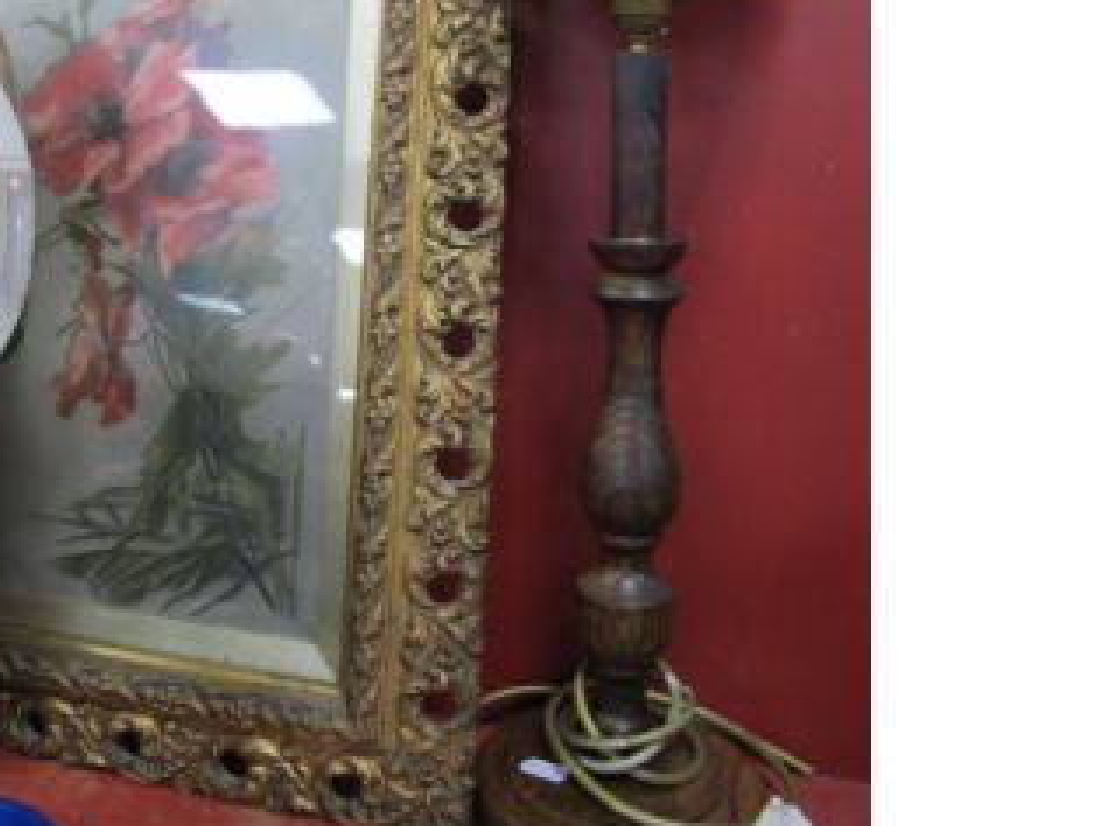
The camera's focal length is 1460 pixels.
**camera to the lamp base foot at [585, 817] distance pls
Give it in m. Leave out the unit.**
0.705

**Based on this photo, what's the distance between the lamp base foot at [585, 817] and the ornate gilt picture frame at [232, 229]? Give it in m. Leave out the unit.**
0.351

